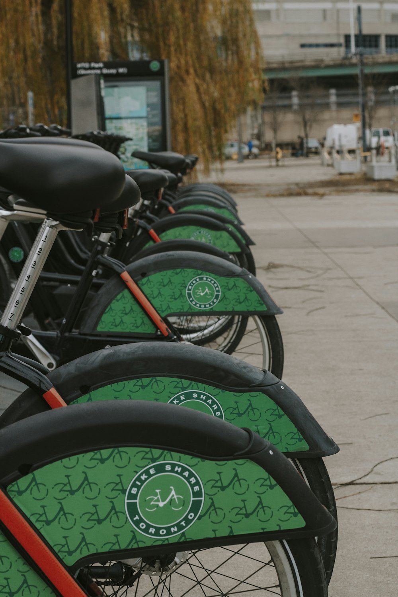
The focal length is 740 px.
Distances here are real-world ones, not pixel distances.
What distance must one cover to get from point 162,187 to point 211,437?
299 centimetres

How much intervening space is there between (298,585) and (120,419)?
0.54 m

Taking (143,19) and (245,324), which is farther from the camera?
(143,19)

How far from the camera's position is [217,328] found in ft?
14.6

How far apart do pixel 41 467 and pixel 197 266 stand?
7.70 feet

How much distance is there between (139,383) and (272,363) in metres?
1.98

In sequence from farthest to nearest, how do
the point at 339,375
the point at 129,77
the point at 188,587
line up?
the point at 129,77 > the point at 339,375 > the point at 188,587

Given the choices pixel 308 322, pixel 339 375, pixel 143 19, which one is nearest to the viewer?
pixel 339 375

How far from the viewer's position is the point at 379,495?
2953 mm

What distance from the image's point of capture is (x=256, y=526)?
5.00 ft

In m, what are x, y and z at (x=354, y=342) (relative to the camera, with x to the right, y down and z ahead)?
(1.08, 0.31, 5.17)

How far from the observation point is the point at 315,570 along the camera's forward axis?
1.57m

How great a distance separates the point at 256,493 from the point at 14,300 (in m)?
0.77

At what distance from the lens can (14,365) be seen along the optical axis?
5.79 feet

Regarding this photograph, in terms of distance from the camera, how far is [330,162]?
3900 cm

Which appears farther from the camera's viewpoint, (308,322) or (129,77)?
(129,77)

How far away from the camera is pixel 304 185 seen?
23.4 m

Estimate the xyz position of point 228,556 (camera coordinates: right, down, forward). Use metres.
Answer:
(0.10, 0.89, 2.58)

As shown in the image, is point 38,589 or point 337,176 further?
point 337,176

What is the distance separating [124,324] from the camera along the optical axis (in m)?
3.59

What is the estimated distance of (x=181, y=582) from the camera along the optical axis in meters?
2.32

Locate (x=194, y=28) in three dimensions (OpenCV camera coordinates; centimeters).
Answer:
(-9, -509, 1405)

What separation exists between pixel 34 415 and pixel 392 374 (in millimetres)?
3303
